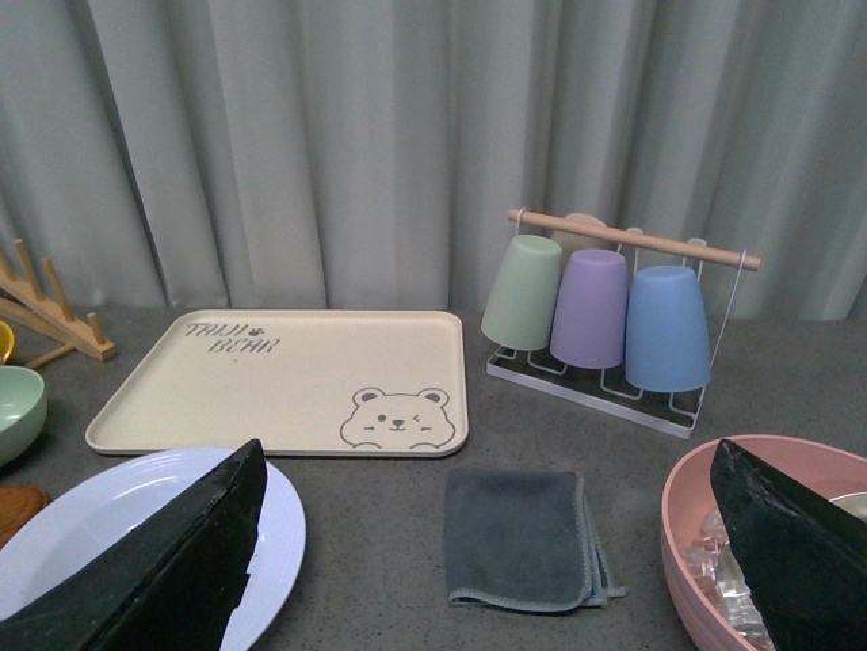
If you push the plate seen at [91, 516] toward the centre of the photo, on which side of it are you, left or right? Left
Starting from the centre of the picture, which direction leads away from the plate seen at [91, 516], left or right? Right
